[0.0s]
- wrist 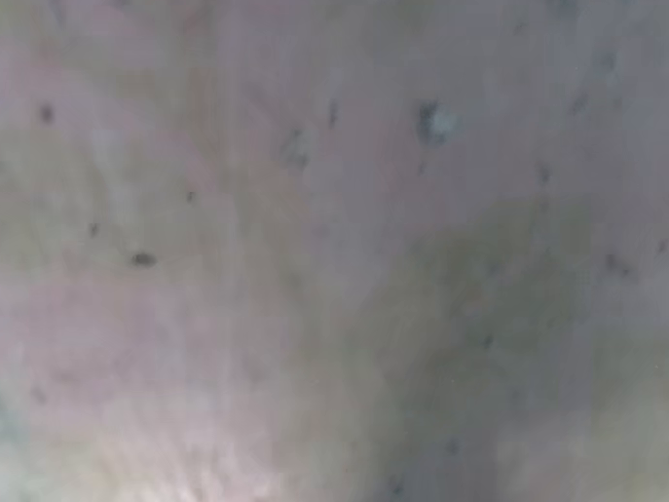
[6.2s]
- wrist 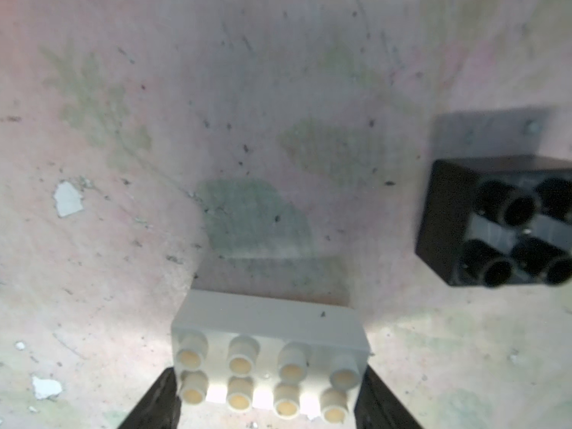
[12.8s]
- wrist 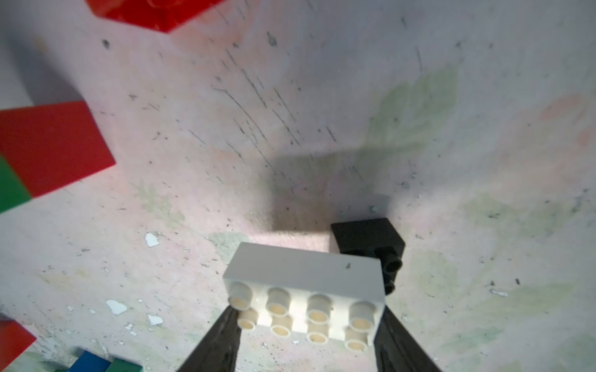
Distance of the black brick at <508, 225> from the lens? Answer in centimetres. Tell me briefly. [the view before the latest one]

Somewhere near 7.1 cm.

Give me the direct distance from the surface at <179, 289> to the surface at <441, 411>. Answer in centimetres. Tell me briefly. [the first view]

Roughly 4.1 cm.

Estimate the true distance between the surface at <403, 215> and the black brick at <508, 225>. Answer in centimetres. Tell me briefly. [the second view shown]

Around 2.6 cm.

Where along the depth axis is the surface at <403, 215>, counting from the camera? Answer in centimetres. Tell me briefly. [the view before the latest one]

Roughly 9.1 cm from the viewpoint.

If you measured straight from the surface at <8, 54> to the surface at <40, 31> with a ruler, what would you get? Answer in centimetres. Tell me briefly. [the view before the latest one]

Roughly 1.2 cm.

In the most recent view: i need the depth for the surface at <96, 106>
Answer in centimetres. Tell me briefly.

Maybe 10.7 cm.

